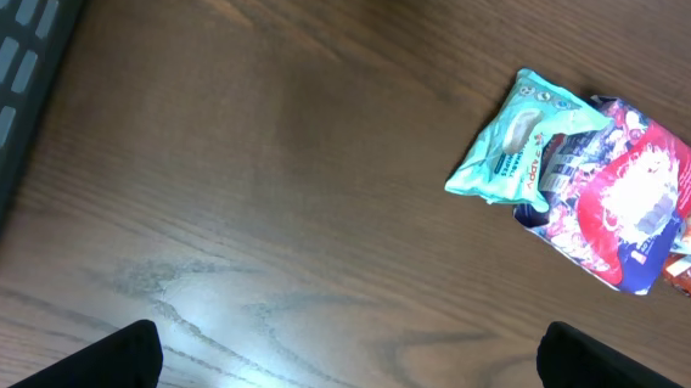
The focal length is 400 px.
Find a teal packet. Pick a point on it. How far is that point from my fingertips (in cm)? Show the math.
Where the fingertips would meet: at (345, 344), depth ≈ 9.5 cm
Teal packet: at (543, 112), depth ≈ 30.7 cm
Forward = object depth - fingertip depth = 30.7 - 9.5 = 21.2 cm
Right of the fingertips ≈ 15.2 cm
Down from the fingertips ≈ -10.5 cm
Straight-line distance = √(forward² + right² + down²) = √(21.2² + 15.2² + (-10.5)²) = 28.1 cm
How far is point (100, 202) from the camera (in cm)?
29.6
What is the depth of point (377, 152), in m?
0.33
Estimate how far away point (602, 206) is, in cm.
30.5
